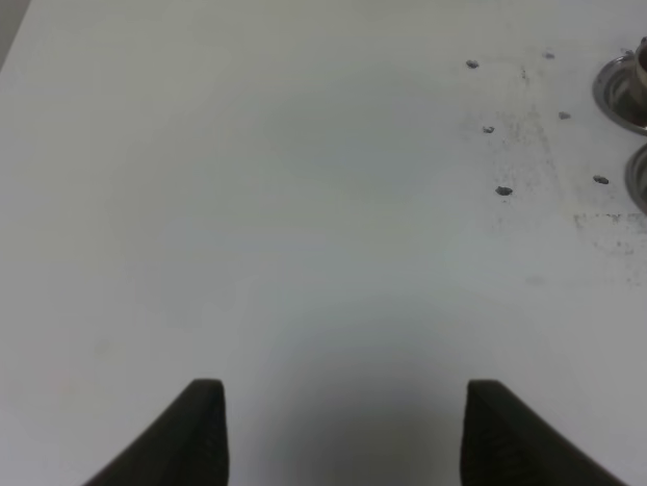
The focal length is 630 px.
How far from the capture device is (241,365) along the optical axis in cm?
37.9

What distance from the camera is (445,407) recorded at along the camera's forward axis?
35.9cm

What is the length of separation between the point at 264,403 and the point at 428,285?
0.419 feet

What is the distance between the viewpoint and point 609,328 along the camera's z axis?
1.260ft

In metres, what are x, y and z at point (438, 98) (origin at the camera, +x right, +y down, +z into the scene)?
(0.093, -0.117, 0.511)

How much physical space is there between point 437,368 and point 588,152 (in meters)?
0.215

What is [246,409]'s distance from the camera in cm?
36.2

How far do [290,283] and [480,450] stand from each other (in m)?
0.304

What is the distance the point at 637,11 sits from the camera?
57.1cm

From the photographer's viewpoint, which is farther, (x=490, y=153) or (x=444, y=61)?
(x=444, y=61)

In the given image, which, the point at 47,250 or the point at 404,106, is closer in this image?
the point at 47,250

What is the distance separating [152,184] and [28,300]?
11.5 cm

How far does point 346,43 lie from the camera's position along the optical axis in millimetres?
554

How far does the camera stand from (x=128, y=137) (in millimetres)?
493

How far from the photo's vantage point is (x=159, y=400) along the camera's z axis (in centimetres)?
36.8

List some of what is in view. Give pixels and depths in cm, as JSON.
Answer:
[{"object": "saucers", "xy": [624, 96], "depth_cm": 49.5}]

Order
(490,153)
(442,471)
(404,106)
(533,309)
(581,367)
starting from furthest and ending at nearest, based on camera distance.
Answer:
1. (404,106)
2. (490,153)
3. (533,309)
4. (581,367)
5. (442,471)

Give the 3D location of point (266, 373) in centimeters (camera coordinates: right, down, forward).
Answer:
(-3.4, 7.7, 37.5)
